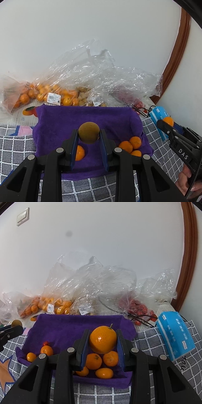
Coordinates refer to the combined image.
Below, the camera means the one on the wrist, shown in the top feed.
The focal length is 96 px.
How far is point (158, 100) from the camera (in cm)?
56.6
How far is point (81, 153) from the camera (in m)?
0.213
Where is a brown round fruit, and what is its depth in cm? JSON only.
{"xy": [89, 132], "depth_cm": 11.0}
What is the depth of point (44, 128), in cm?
23.8
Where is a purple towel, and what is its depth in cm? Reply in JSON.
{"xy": [105, 118], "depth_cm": 34.2}
